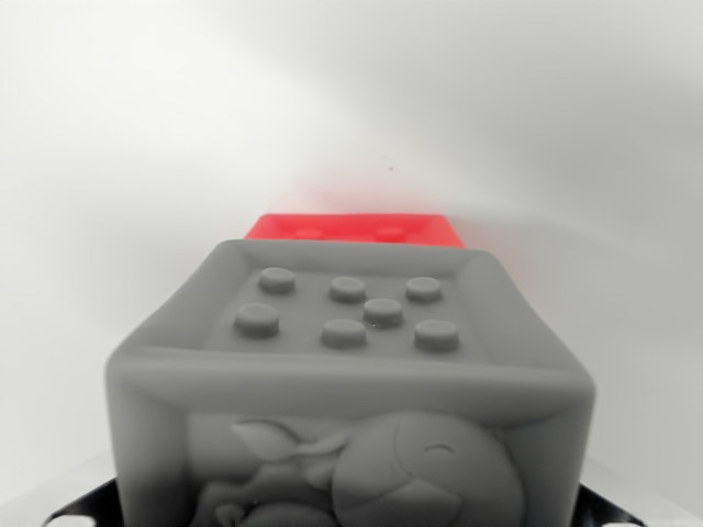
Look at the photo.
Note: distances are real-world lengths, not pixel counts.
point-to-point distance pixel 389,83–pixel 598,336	0.101 m
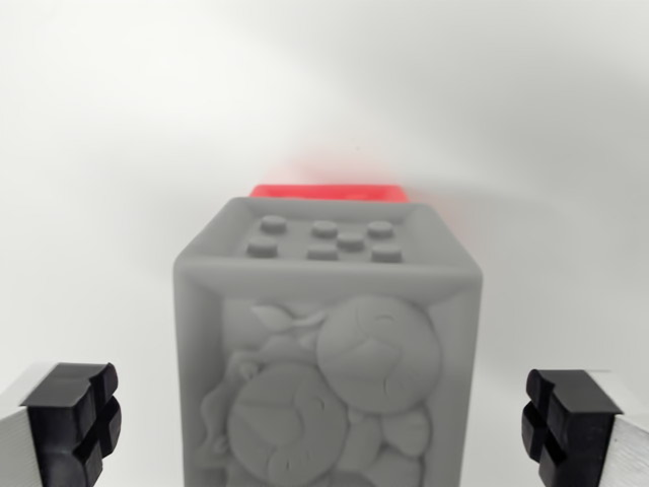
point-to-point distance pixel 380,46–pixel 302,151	0.046 m
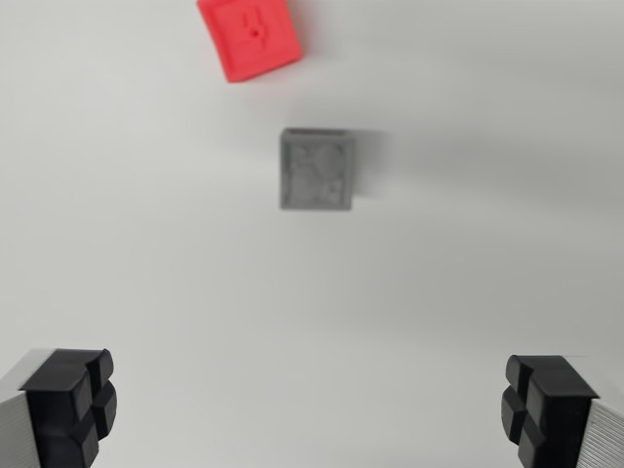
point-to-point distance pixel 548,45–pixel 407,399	0.324 m
